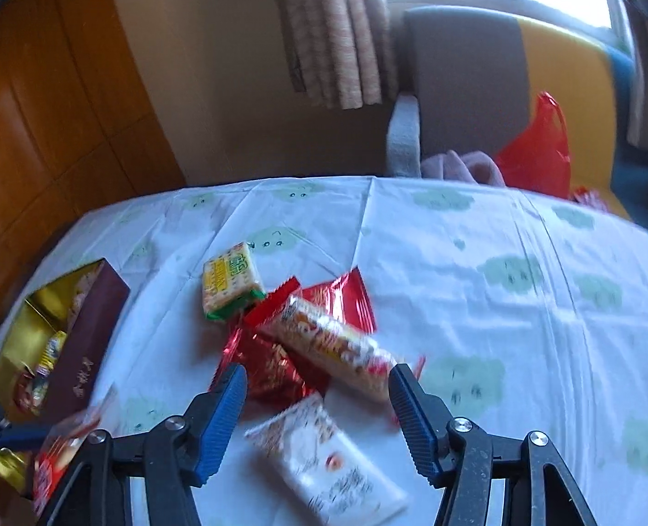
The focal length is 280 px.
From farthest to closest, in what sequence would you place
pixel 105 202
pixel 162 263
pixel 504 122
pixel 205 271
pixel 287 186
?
pixel 105 202 > pixel 504 122 > pixel 287 186 > pixel 162 263 > pixel 205 271

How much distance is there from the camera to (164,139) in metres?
1.50

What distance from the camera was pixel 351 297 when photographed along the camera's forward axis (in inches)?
8.34

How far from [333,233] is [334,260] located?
1.59 inches

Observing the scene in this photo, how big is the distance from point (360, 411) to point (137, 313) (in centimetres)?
23.7

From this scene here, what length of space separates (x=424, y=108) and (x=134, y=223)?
85.0cm

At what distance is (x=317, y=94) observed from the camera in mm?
898

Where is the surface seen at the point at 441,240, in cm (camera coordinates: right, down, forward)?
(11.1, -2.3, 25.2)

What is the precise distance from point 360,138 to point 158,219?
1.02 m

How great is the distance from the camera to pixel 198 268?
286 mm

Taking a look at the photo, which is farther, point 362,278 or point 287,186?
point 287,186

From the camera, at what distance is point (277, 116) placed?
48.44 inches

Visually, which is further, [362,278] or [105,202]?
[105,202]

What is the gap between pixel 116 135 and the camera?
114.5 cm

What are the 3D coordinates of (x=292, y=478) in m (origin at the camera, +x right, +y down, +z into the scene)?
(-0.016, 0.112, 0.115)

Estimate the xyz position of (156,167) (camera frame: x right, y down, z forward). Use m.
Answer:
(-1.037, -0.625, 1.476)

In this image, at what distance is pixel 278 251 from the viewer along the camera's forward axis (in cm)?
28.3

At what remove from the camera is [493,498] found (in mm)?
95

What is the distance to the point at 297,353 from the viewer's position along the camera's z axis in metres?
0.17

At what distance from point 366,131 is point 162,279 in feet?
3.69

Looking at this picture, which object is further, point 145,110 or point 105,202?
point 145,110

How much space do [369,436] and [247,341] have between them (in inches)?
3.96

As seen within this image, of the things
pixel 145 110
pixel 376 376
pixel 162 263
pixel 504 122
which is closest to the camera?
pixel 376 376
